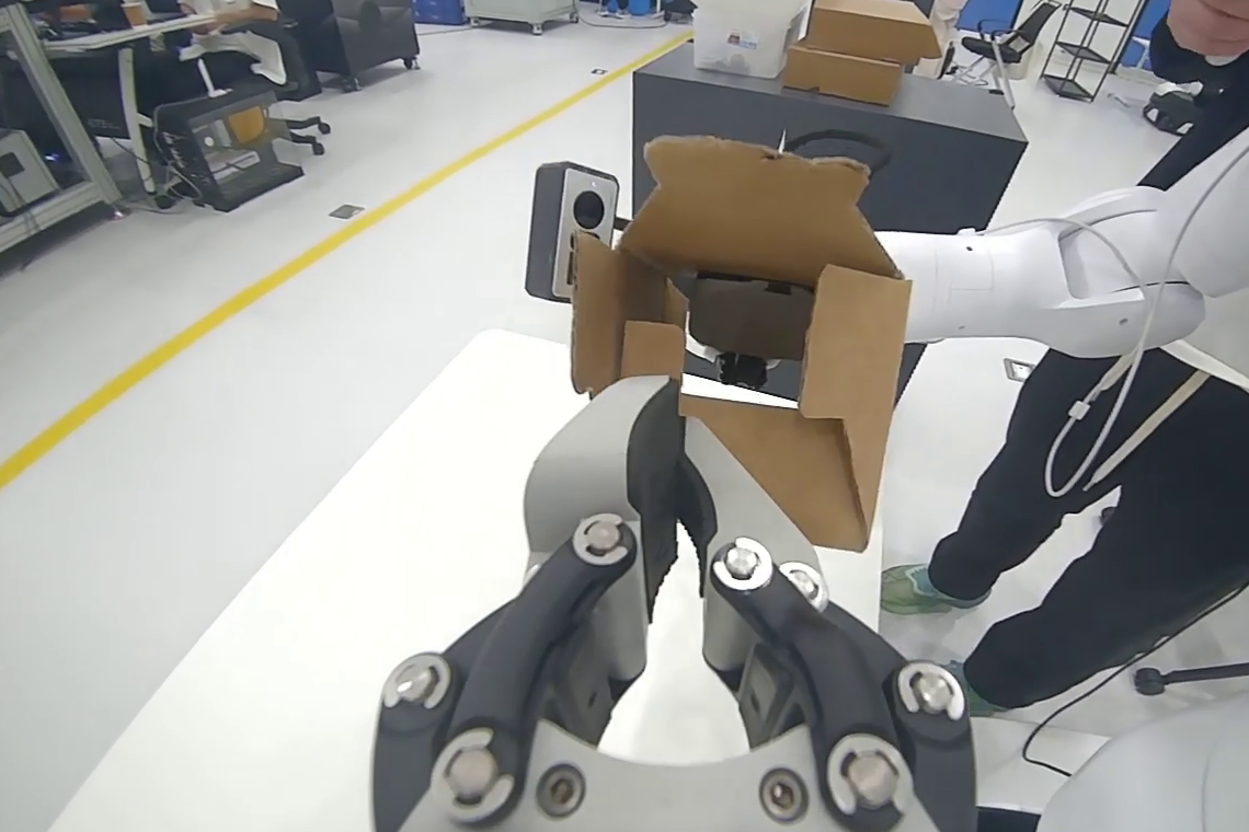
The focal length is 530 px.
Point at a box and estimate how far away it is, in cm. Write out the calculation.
Pixel: (871, 81)
Endpoints: (786, 63), (899, 86)
Span in the image = sqrt((899 - 786)**2 + (86 - 63)**2) = 115 px
Real span ~ 21.3 cm
Distance from the camera = focal length * real span / span in the image = 530 * 21.3 / 115 = 98.2 cm
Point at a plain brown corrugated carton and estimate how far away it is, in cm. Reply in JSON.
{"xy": [827, 466], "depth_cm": 14.8}
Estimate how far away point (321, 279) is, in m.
1.989
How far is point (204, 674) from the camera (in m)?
0.437
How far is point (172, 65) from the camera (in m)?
2.158
